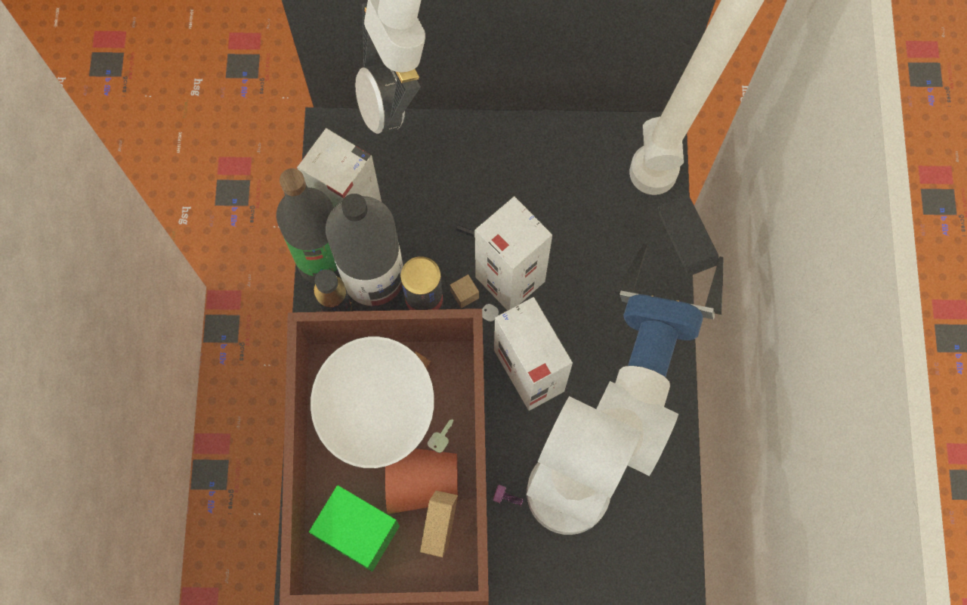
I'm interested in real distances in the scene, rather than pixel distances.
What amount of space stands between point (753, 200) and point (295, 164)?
4.554 feet

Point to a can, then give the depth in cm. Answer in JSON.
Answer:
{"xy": [421, 284], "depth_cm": 160.0}

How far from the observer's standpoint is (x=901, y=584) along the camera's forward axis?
3.573ft

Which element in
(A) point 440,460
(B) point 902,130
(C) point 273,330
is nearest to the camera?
(B) point 902,130

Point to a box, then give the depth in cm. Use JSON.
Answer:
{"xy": [354, 528], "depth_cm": 156.5}

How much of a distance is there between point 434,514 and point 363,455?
5.01 inches

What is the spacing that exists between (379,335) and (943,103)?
1.799m

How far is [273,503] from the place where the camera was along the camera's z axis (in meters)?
2.584

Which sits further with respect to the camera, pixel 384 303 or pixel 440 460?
pixel 384 303

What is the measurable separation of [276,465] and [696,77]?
1484 mm

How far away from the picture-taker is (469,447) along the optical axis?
166.8 cm

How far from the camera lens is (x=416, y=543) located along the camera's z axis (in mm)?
1629

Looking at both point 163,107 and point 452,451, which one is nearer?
point 452,451

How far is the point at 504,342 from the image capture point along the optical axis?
1.585 m

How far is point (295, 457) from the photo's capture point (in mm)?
1567

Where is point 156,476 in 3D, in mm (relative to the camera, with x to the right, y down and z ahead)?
(-637, 338, 2338)

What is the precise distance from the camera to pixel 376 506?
1.644 metres

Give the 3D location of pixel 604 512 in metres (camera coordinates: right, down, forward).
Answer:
(0.163, 0.282, 1.613)

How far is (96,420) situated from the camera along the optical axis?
1.971m
